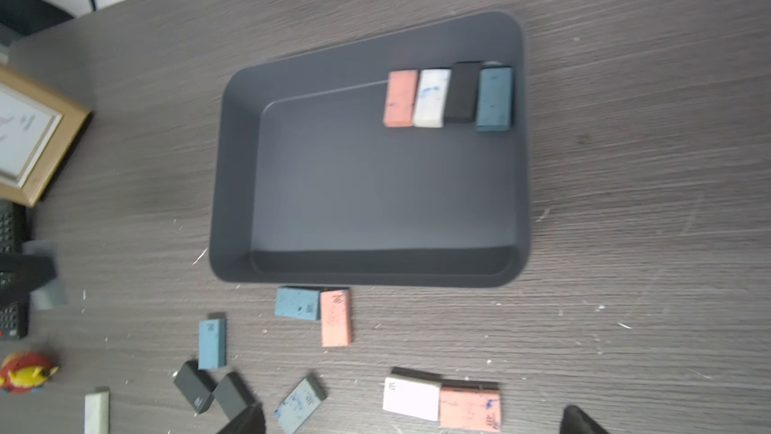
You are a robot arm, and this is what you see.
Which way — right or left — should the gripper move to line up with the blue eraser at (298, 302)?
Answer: Left.
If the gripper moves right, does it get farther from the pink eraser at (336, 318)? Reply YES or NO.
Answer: YES.
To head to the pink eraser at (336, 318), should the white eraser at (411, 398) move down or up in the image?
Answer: Up.
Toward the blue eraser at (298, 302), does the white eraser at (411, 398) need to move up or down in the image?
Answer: Up.
